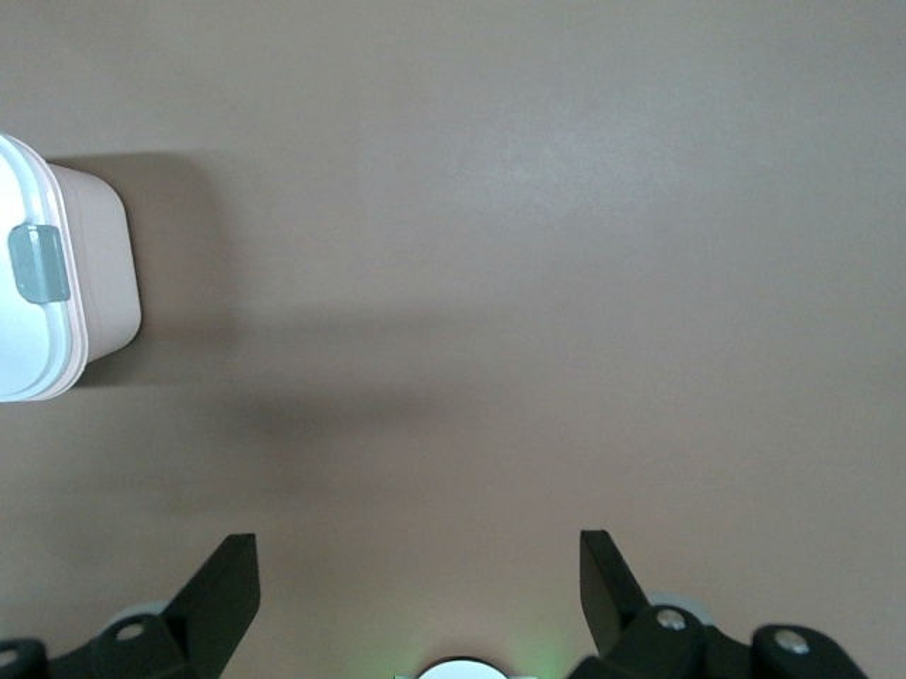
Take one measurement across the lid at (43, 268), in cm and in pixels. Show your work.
Actual size ≈ 21.0 cm
Edge pixels: (43, 160), (43, 398)
Size in the image = 398 − 160 = 238 px
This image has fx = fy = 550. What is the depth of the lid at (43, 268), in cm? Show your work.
Distance = focal length × actual size / size in the image = 550 × 21.0 / 238 = 48.5 cm
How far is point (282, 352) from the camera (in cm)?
62.7
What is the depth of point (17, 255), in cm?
45.5
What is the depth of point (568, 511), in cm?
65.4
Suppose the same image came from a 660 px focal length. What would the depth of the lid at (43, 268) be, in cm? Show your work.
Distance = focal length × actual size / size in the image = 660 × 21.0 / 238 = 58.2 cm
